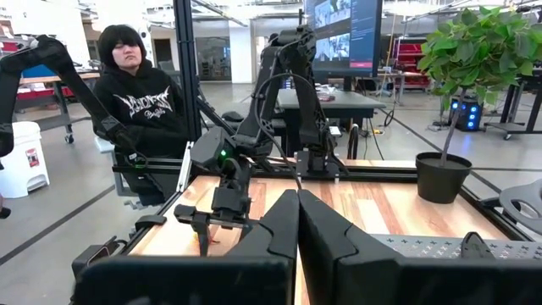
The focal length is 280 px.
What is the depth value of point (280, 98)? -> Around 1.34 m
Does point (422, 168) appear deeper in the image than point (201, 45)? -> No
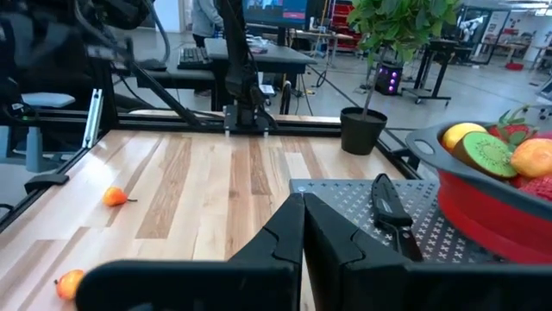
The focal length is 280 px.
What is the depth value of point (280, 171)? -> Around 0.63 m
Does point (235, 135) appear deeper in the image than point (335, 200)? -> Yes
